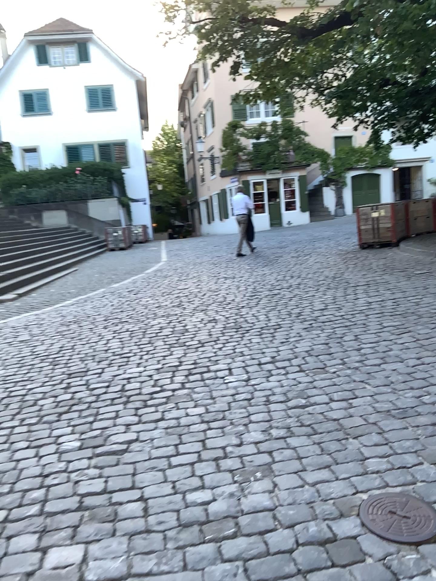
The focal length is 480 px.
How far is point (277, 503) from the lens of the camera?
6.85 ft

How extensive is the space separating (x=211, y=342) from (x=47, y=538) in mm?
2809

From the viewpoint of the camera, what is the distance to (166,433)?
2.87 metres

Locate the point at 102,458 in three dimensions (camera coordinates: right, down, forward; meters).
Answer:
(-0.62, 0.95, 2.62)

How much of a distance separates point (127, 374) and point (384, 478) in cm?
235

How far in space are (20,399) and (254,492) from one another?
2.18 m

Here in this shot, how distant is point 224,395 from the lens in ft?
11.1

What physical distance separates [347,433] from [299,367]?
1.14m

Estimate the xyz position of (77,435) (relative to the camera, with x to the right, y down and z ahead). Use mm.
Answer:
(-845, 917, 2918)

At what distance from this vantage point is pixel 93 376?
4.00 meters

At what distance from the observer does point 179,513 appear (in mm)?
2092

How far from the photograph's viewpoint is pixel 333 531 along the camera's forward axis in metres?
1.89

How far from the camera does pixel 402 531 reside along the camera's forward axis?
73.1 inches

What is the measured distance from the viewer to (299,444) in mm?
2582

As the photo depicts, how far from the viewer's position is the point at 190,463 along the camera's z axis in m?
2.50

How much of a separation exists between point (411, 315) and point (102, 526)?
149 inches

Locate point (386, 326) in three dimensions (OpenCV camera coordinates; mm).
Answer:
(1600, 404, 4570)
